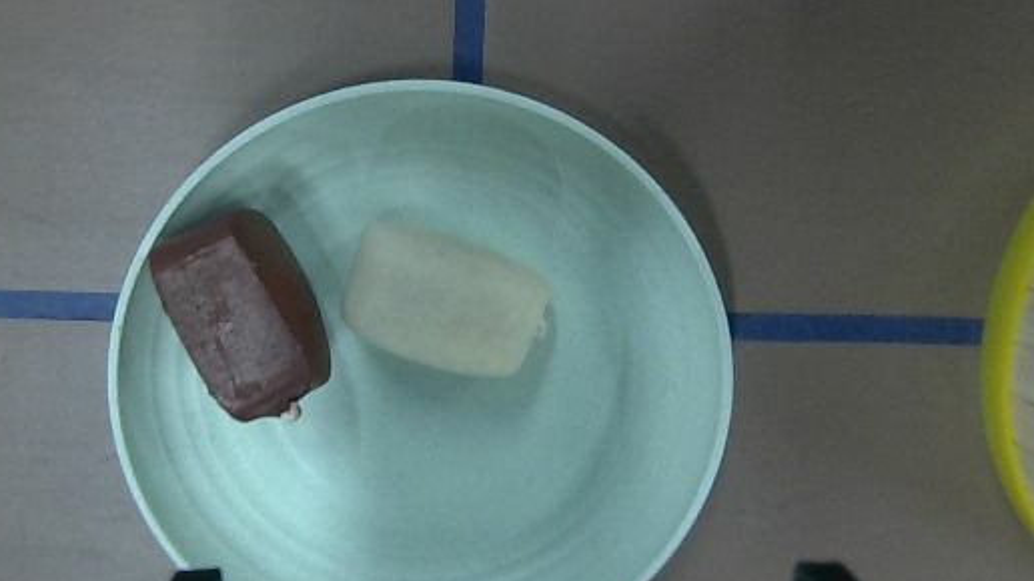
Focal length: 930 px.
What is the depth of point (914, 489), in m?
0.328
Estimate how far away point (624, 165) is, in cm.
28.0
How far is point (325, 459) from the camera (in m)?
0.322
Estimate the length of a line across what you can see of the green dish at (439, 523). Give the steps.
Real size ≈ 19.5 cm
Opposite edges: (111, 377), (730, 377)
Apparent size = 730 − 111 = 619 px
